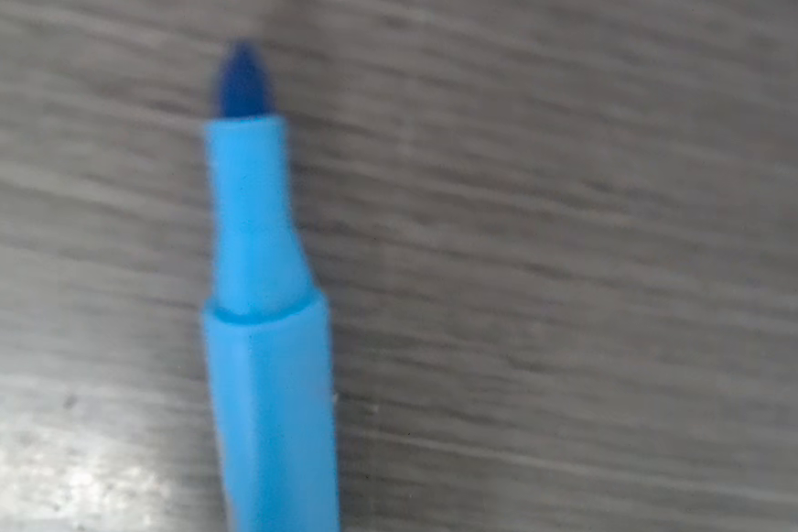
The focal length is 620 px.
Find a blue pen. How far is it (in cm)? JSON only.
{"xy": [264, 319], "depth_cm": 7.1}
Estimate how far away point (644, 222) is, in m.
0.079
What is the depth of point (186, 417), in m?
0.087
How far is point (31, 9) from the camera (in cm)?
6.9
